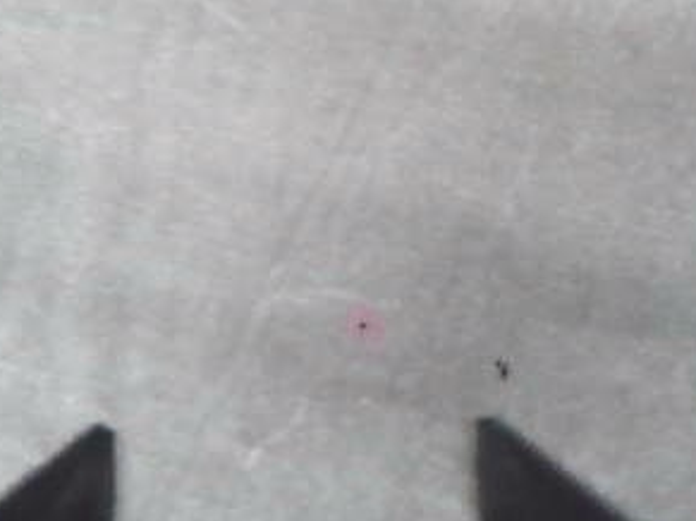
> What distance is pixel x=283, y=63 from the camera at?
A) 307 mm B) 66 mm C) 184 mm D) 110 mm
A) 307 mm
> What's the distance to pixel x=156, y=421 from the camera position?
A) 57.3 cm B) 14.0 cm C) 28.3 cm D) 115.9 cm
C) 28.3 cm
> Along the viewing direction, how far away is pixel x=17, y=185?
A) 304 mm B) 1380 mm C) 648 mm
A) 304 mm
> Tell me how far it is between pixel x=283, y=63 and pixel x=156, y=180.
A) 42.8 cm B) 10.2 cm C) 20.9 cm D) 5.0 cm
D) 5.0 cm
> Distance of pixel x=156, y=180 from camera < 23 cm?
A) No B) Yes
A) No
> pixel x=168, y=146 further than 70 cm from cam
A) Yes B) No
B) No
